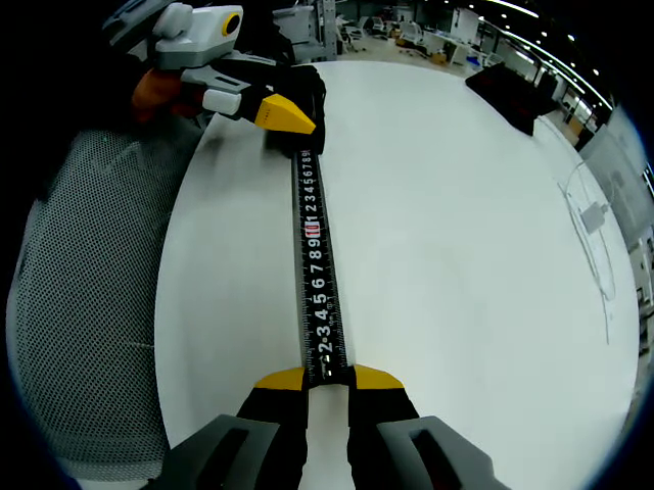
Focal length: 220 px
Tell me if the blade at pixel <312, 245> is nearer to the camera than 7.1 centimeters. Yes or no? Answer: No
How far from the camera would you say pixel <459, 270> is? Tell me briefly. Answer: 14.5 centimeters or so.
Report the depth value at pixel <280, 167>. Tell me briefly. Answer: 19.2 centimeters from the camera.
